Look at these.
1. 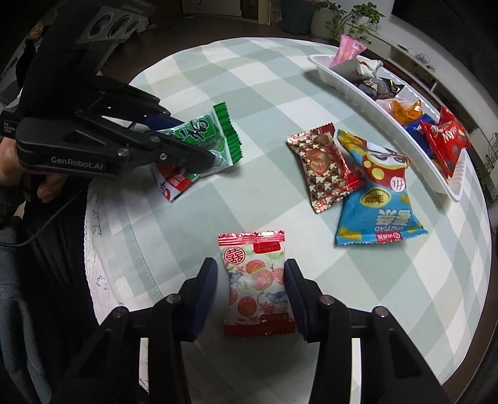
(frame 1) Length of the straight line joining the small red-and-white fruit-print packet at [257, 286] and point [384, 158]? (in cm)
13.1 cm
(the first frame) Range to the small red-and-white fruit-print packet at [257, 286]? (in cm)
11.4 cm
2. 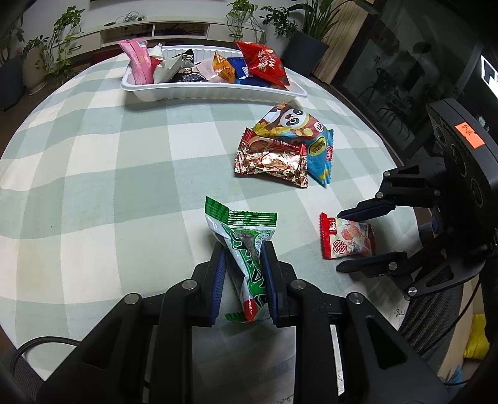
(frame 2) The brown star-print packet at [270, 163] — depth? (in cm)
17.5 cm
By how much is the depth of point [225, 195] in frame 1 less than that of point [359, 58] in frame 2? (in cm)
156.9 cm
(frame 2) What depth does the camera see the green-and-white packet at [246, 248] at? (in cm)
10.7 cm
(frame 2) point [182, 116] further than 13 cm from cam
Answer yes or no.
Yes
